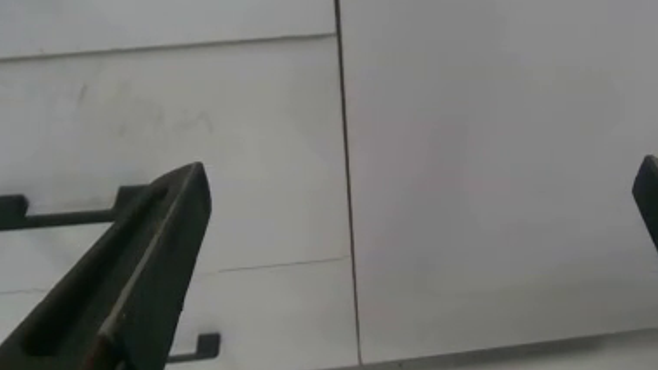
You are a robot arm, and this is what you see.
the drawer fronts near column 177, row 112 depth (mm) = 329
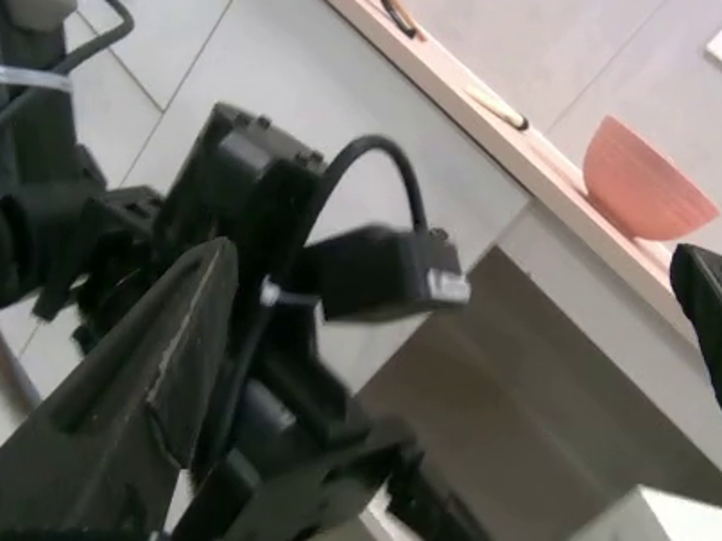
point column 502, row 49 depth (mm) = 1040
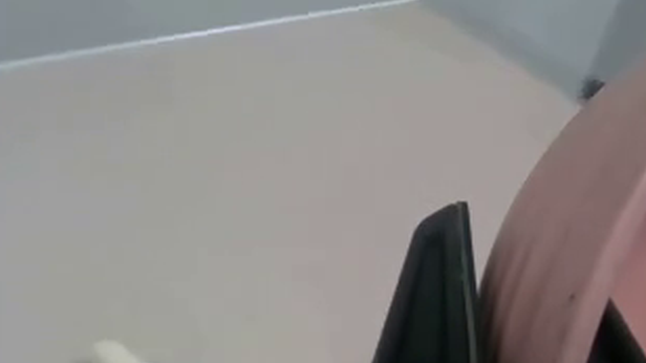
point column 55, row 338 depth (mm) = 371
